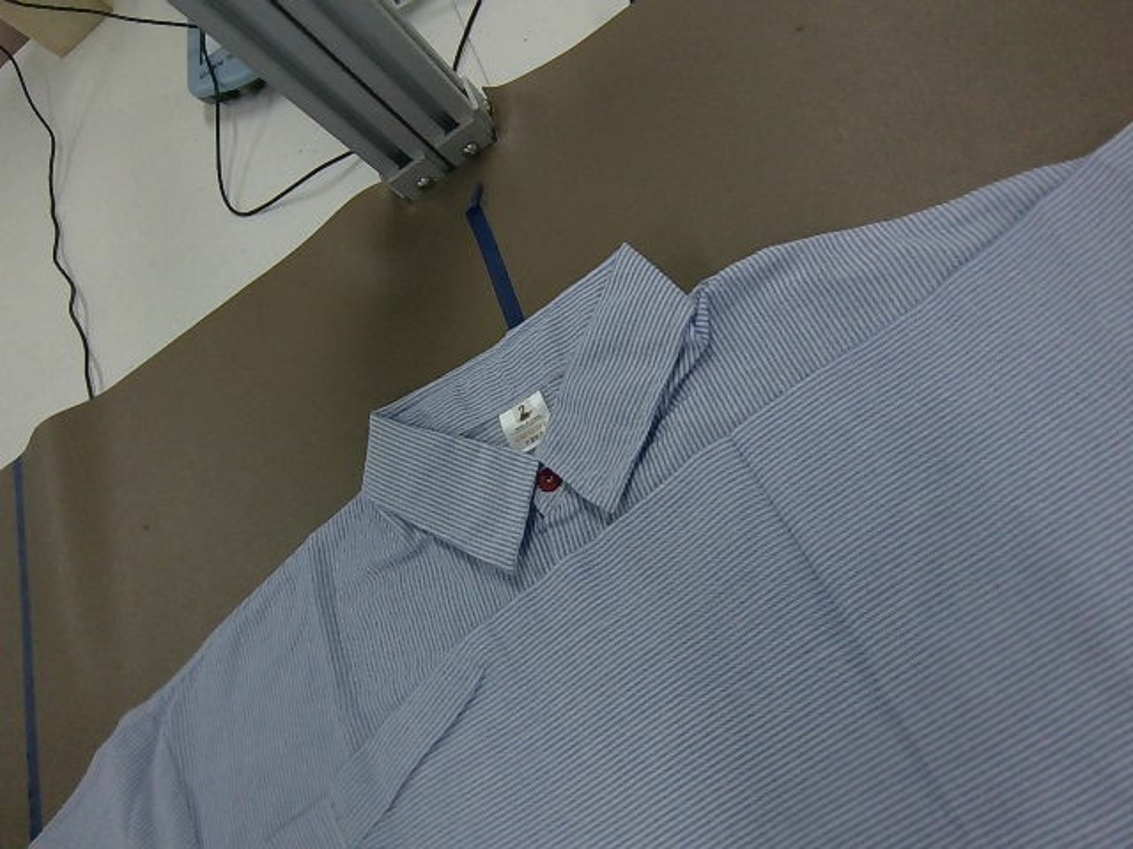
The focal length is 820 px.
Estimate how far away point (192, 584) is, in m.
0.475
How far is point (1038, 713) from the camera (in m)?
0.268
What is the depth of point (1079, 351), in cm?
29.2
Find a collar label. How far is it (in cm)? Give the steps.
Position in the image: (524, 423)
Edge pixels: (507, 437), (548, 412)
Size in pixels = sqrt((548 - 507)^2 + (437 - 412)^2) = 48 px
True size: about 2.4 cm
Distance = focal length * true size / size in pixels = 820 * 2.4 / 48 = 41.0 cm
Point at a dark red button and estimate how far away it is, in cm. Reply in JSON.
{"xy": [549, 481], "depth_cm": 37.9}
